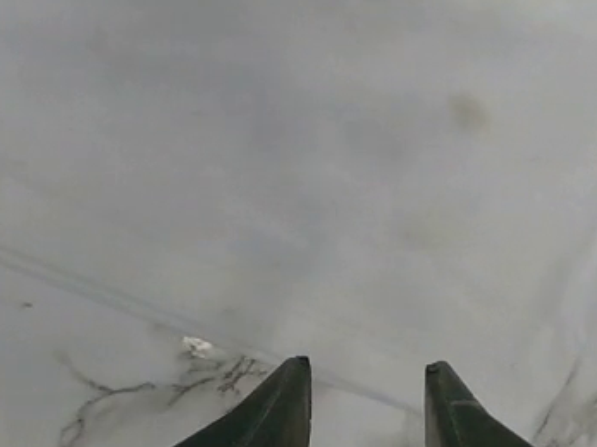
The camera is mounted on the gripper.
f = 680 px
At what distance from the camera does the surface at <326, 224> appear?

I'd estimate 19.4 cm.

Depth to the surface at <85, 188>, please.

Depth: 18.0 cm.

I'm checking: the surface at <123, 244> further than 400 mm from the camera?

no

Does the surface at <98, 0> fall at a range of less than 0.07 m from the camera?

no

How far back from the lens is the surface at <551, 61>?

The camera is 19.0 cm from the surface at <551, 61>.

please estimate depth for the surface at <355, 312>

It's roughly 20.4 cm from the lens.

